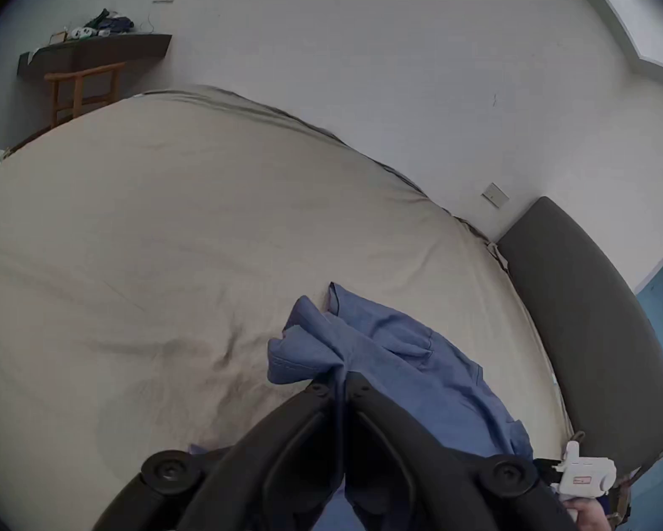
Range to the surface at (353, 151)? ~107 centimeters
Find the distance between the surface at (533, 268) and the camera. ~99 centimeters
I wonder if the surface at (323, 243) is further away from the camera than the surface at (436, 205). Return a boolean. False
